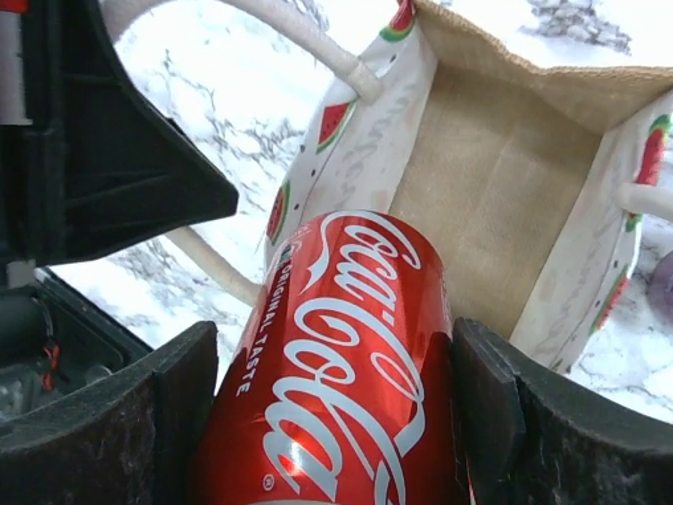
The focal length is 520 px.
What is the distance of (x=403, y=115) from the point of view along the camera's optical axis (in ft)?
1.015

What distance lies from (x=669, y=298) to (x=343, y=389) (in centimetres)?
25.6

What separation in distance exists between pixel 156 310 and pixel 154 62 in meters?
0.202

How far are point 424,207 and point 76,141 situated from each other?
9.70 inches

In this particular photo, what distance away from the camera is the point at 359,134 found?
10.51 inches

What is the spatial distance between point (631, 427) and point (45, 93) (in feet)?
0.508

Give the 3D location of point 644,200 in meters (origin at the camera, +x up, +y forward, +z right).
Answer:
(0.019, 0.186, 0.113)

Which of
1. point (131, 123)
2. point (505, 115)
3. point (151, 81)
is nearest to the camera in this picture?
point (131, 123)

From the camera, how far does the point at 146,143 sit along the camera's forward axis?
0.612ft

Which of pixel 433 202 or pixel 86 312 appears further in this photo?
pixel 86 312

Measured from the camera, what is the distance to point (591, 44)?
1.085 feet

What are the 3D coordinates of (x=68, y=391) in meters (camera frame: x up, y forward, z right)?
(-0.125, 0.471, -0.240)

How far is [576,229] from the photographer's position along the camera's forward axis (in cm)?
31.4

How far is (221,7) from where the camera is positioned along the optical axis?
0.405m

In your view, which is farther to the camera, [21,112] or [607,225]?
[607,225]

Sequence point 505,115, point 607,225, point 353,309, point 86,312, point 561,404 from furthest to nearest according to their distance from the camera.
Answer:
point 86,312
point 505,115
point 607,225
point 353,309
point 561,404

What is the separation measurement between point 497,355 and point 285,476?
5.0 centimetres

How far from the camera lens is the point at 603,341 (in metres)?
0.342

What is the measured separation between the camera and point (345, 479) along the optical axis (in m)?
0.096

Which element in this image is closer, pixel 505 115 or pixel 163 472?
pixel 163 472

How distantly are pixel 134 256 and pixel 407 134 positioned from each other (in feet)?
0.831

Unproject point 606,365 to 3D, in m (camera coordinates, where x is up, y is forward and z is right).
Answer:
(-0.076, 0.342, 0.183)

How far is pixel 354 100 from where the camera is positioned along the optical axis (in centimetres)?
23.7
